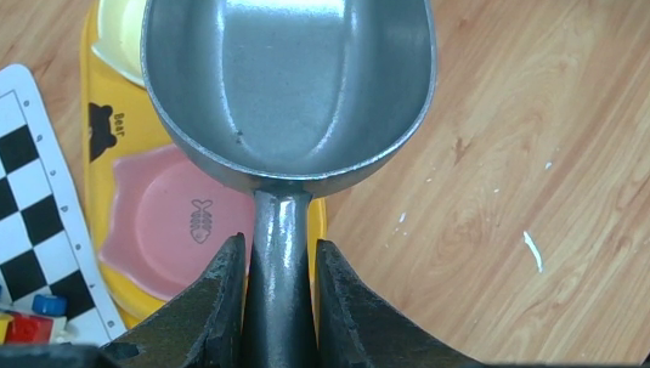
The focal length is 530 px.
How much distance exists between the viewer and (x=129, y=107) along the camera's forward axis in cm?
42.5

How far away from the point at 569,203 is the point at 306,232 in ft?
1.203

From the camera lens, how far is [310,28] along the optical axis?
0.574ft

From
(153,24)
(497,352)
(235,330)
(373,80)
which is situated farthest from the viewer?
(497,352)

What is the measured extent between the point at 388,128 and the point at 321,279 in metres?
0.049

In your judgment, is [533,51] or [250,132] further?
[533,51]

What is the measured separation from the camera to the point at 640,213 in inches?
17.04

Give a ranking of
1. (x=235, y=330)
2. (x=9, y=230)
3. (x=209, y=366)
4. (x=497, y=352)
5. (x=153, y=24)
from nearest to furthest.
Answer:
(x=209, y=366) → (x=235, y=330) → (x=153, y=24) → (x=497, y=352) → (x=9, y=230)

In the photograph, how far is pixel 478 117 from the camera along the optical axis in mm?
452

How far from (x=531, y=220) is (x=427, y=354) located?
1.287ft

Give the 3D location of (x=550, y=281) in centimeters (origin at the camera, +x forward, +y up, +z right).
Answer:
(42.8, -7.7, 17.8)

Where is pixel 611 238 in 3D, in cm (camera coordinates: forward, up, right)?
(43.1, -4.4, 22.7)

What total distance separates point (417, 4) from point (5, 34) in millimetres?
483

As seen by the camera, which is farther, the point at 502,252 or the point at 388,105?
the point at 502,252

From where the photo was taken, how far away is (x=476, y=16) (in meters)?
0.465

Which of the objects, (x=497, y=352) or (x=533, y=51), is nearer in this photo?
(x=497, y=352)

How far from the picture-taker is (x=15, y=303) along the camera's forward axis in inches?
17.54

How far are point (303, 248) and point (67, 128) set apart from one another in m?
0.420

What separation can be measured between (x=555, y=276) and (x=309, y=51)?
33.8 cm

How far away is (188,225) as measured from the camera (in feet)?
1.418

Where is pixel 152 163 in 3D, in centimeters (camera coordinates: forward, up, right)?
(41.7, 1.7, -14.0)

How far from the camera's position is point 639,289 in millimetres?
424

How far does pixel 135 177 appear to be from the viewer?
0.415 m
